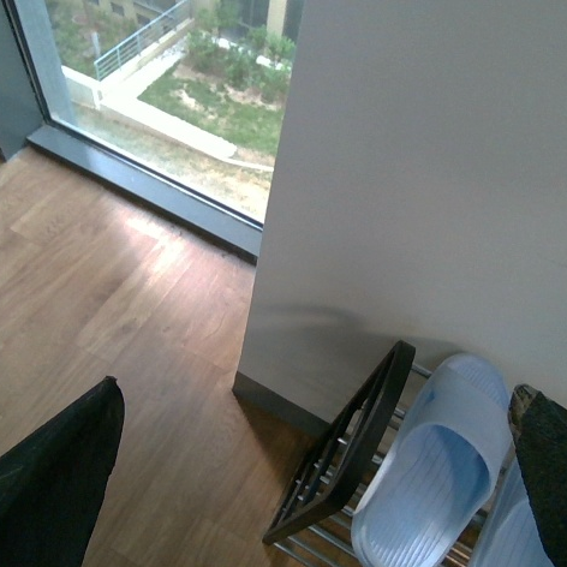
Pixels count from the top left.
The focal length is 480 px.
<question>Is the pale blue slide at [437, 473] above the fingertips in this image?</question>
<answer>No.</answer>
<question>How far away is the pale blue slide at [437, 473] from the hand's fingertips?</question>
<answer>I'd put it at 393 mm.</answer>
